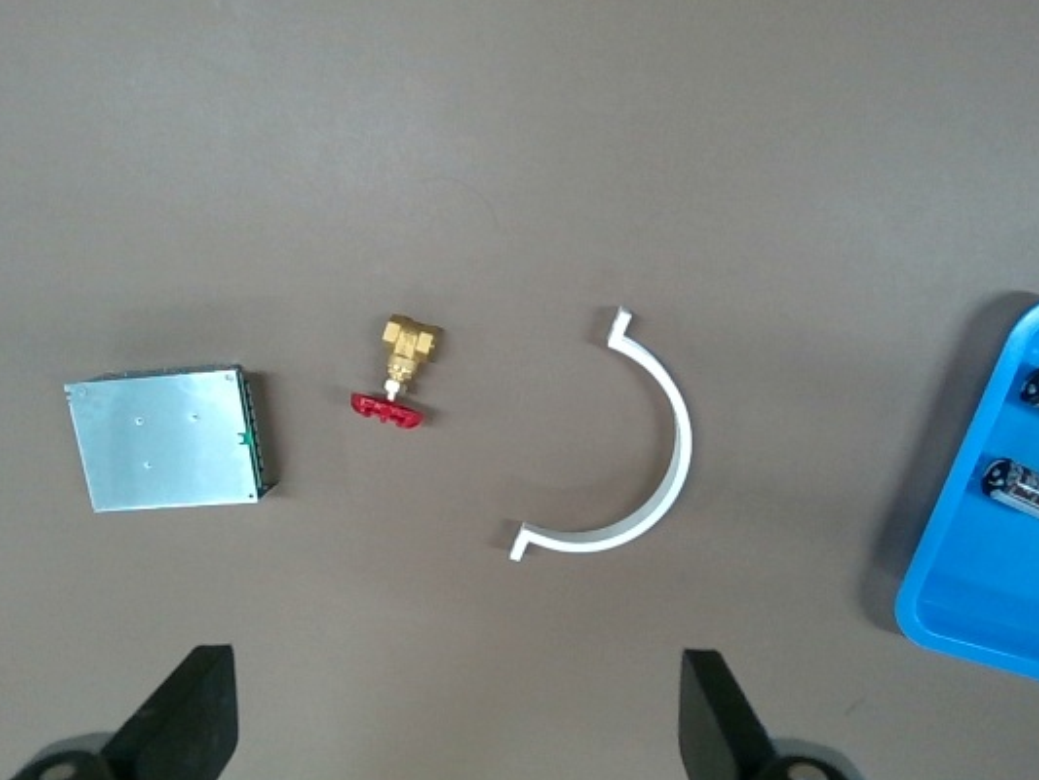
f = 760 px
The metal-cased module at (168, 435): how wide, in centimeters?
13.4 cm.
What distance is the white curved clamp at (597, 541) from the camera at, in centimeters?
55.0 cm.
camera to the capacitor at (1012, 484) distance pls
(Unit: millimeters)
511 mm.
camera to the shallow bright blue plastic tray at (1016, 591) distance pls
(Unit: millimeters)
558 mm.
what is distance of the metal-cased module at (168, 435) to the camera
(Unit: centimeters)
54.1 cm.
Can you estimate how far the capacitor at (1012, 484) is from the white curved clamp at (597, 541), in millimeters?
286 mm.
